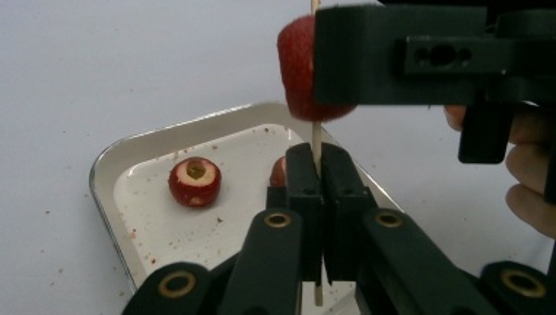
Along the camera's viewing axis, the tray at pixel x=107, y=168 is 177 millimetres out.
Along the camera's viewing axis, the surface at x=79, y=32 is 275 millimetres out.
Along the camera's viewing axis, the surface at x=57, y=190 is 176 millimetres out.
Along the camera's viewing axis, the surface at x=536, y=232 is 237 millimetres out.
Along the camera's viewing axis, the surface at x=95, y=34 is 278 millimetres out.
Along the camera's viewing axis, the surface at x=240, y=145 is 225 millimetres out.
